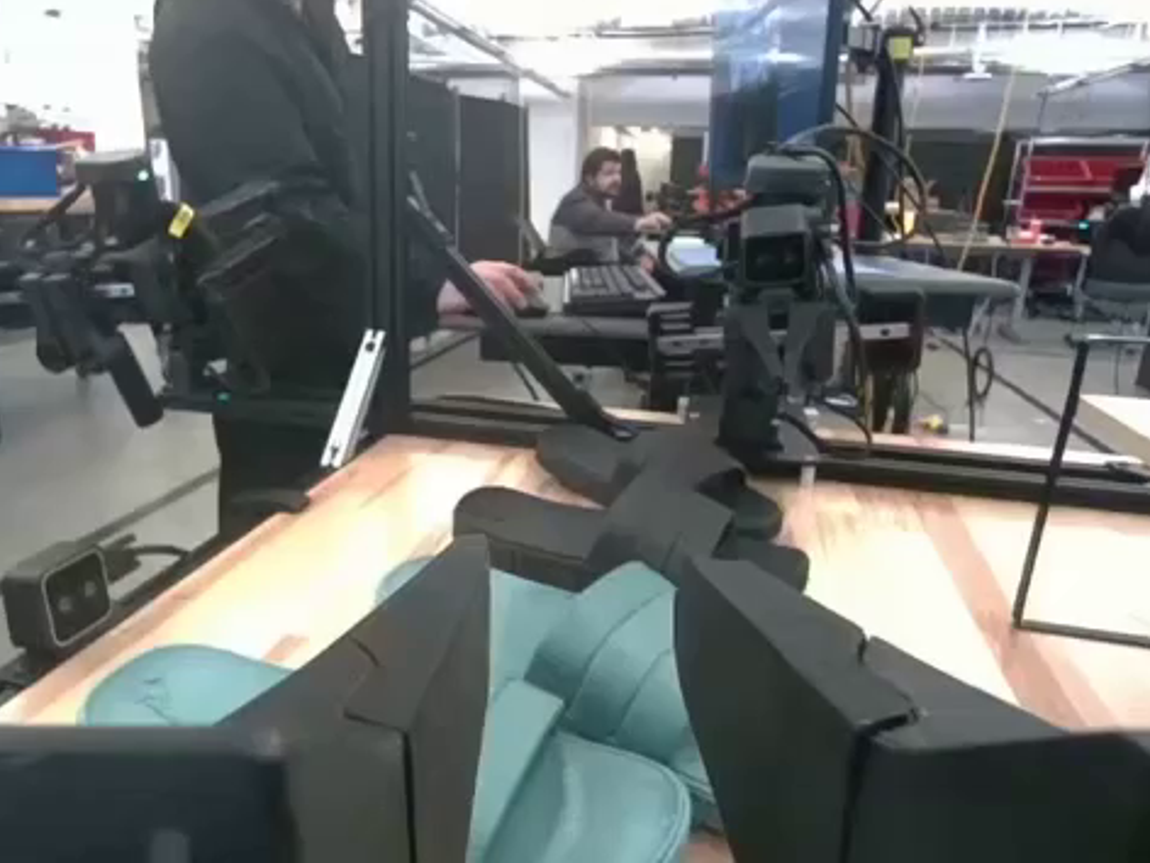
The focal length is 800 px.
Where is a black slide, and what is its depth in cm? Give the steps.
Location: (556, 542)
Edge pixels: (454, 531), (736, 528)
Span in pixels = sqrt((736 - 454)**2 + (531 - 528)**2) = 282 px
True span ~ 18.8 cm
Distance = focal length * true span / span in pixels = 800 * 18.8 / 282 = 53.3 cm
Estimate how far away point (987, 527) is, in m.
0.64
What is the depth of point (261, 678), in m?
0.38
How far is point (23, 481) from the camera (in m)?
2.93
